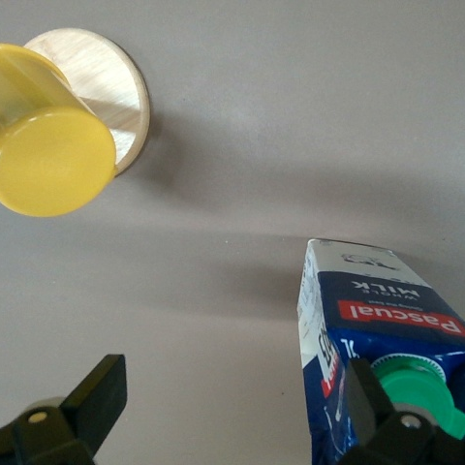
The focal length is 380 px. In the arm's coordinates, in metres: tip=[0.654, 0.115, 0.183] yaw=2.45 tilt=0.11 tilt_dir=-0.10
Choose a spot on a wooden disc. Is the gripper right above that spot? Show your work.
Wooden disc: pixel (103, 73)
Going straight down, the gripper lands at: (267, 273)
Gap right in the picture ≈ -0.138 m
Gap up in the picture ≈ 0.181 m
Picture right, in the arm's axes = (cos(yaw), sin(yaw)) = (cos(2.45), sin(2.45)) = (-0.770, 0.638)
Picture up, in the arm's axes = (-sin(yaw), cos(yaw)) = (-0.638, -0.770)
Move = gap right · picture right + gap up · picture up = -0.138 · (-0.770, 0.638) + 0.181 · (-0.638, -0.770) = (-0.009, -0.227) m
New position = tip + move = (0.654, 0.115) + (-0.009, -0.227) = (0.645, -0.112) m
Distance to move = √((-0.009)² + (-0.227)²) = 0.227 m
Lined up (within 0.02 m)? 0.227 ≥ 0.02, so no
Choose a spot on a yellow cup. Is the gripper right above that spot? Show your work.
Yellow cup: pixel (30, 136)
Going straight down, the gripper lands at: (267, 273)
Gap right in the picture ≈ -0.101 m
Gap up in the picture ≈ 0.109 m
Picture right, in the arm's axes = (cos(yaw), sin(yaw)) = (cos(2.45), sin(2.45)) = (-0.770, 0.638)
Picture up, in the arm's axes = (-sin(yaw), cos(yaw)) = (-0.638, -0.770)
Move = gap right · picture right + gap up · picture up = -0.101 · (-0.770, 0.638) + 0.109 · (-0.638, -0.770) = (0.008, -0.148) m
New position = tip + move = (0.654, 0.115) + (0.008, -0.148) = (0.662, -0.033) m
Distance to move = √(0.008² + (-0.148)²) = 0.148 m
Lined up (within 0.02 m)? 0.148 ≥ 0.02, so no
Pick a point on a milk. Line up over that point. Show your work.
Milk: pixel (388, 309)
Going straight down, the gripper lands at: (267, 273)
Gap right in the picture ≈ 0.070 m
Gap up in the picture ≈ 0.023 m (measured parallel to the ground, though from here the point appears below the landing spot)
Picture right, in the arm's axes = (cos(yaw), sin(yaw)) = (cos(2.45), sin(2.45)) = (-0.770, 0.638)
Picture up, in the arm's axes = (-sin(yaw), cos(yaw)) = (-0.638, -0.770)
Move = gap right · picture right + gap up · picture up = 0.070 · (-0.770, 0.638) + 0.023 · (-0.638, -0.770) = (-0.069, 0.027) m
New position = tip + move = (0.654, 0.115) + (-0.069, 0.027) = (0.585, 0.142) m
Distance to move = √((-0.069)² + 0.027²) = 0.074 m
Lined up to begin with (within 0.02 m)? 0.074 ≥ 0.02, so no
